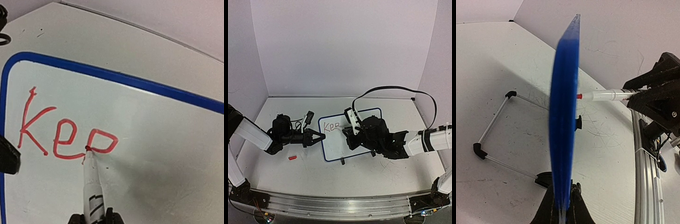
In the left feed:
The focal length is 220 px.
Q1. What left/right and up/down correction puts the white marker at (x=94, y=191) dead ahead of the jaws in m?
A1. Go 0.002 m to the left and 0.006 m up.

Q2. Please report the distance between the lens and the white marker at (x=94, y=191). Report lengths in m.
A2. Roughly 0.105 m from the viewpoint.

